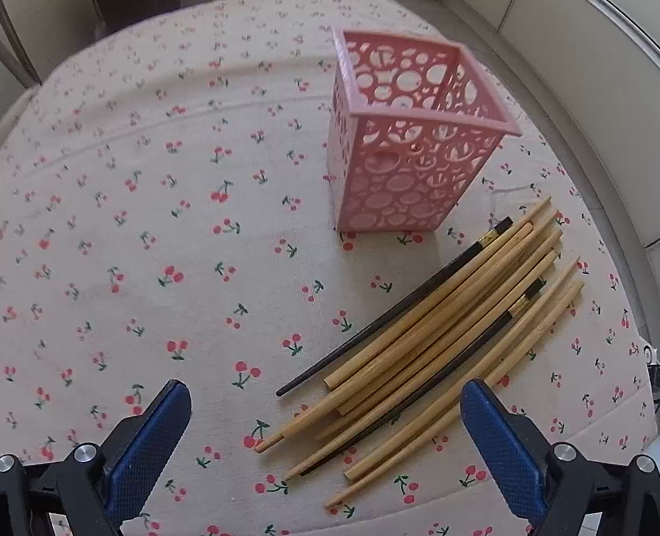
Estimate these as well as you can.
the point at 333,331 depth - 0.180 meters
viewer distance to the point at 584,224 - 0.231 meters
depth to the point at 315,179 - 0.218 meters
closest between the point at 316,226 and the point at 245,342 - the point at 245,342
